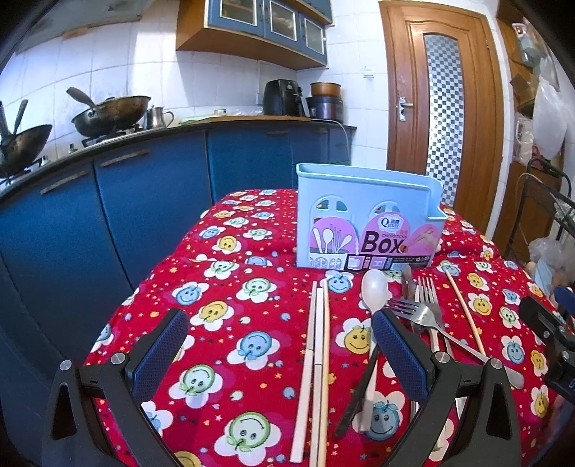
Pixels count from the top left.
[request] Along the viewing direction, how far away is the red smiley tablecloth near (229, 323) in inches? (Use 'skip' if it's out of view.)
[reply] About 7.3 inches.
[request] Judging from the image, how far is the point at (205, 220) from the pale blue chopstick box near (366, 222) in inches? (Use 'skip' if it's out of view.)
[reply] About 10.8 inches.
[request] Depth estimate for the white spoon, please. (Unit: inches)
(Use 'skip' if it's out of view.)
[reply] About 8.2 inches.
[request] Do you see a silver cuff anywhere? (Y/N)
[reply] N.
[request] How far is the point at (299, 413) from where the picture was taken in inches?
[reply] About 4.4 inches.
